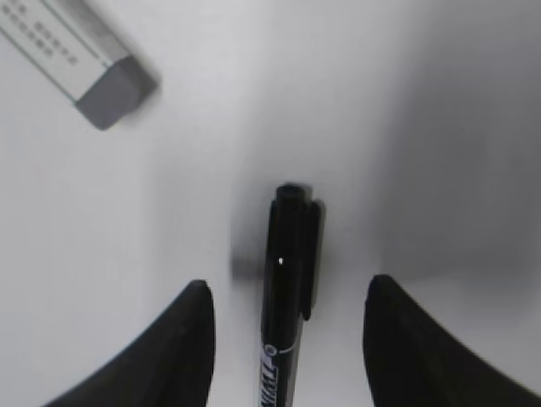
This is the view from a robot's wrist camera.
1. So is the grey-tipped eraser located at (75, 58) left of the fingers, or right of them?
Left, no doubt.
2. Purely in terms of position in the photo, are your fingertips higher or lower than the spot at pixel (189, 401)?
In the photo, the fingertips appear higher than the spot at pixel (189, 401).
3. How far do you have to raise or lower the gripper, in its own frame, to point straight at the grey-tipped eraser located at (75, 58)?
The gripper should go 6.1 cm up.
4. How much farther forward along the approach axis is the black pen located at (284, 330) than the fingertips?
Roughly 1.0 cm.
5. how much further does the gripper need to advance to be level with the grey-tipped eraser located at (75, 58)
0.9 cm.
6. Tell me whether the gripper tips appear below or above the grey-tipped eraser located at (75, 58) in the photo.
In the photo, the gripper tips are below the grey-tipped eraser located at (75, 58).
